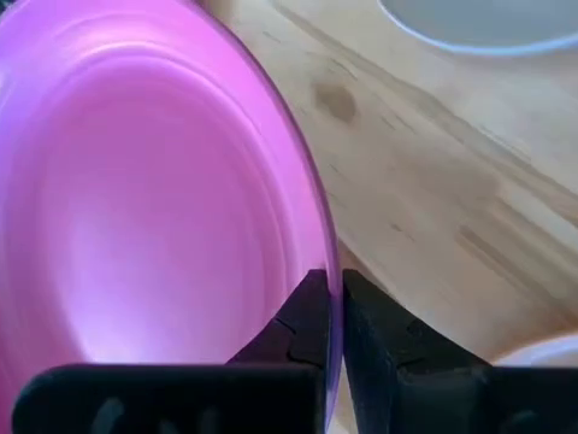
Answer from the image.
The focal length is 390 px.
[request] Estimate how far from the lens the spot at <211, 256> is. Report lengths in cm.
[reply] Close to 13.5 cm.
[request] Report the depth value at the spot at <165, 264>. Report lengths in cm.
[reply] The camera is 14.5 cm from the spot at <165, 264>.
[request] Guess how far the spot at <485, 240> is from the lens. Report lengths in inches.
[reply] It's about 7.6 in away.
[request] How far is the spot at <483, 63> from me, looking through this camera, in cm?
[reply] 19.4 cm or so.
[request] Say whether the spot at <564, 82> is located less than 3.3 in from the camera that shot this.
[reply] nope
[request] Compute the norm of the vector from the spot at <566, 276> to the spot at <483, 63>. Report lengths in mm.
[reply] Approximately 111 mm.
